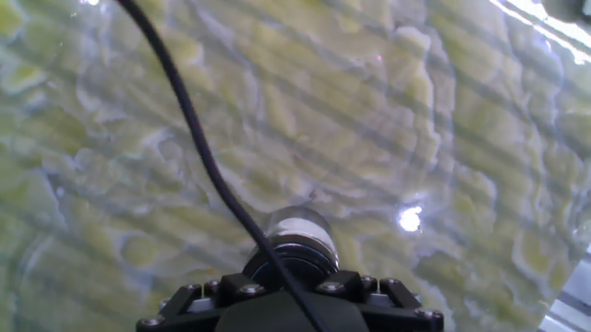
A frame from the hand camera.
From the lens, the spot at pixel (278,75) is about 34.9 centimeters away.
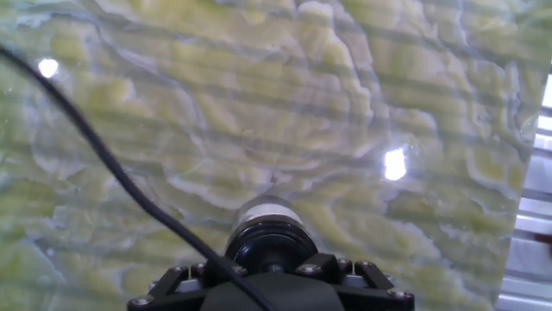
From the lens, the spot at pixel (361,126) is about 35.9 centimeters away.
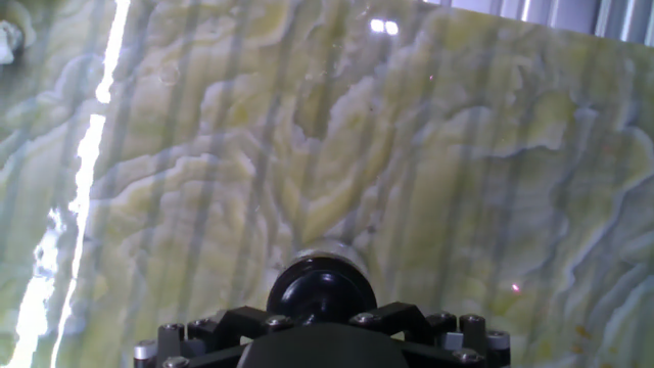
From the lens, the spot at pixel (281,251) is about 37.5 centimeters away.
